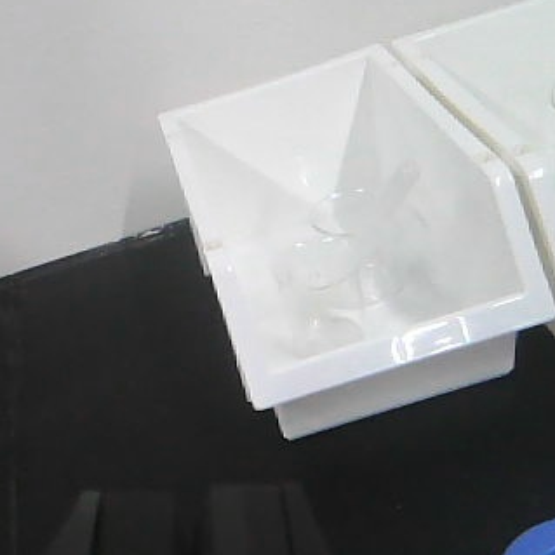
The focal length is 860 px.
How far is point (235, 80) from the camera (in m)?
0.630
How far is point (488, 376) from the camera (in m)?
0.469
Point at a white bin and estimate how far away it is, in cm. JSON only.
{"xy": [265, 153], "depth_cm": 59.4}
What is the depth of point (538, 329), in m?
0.489
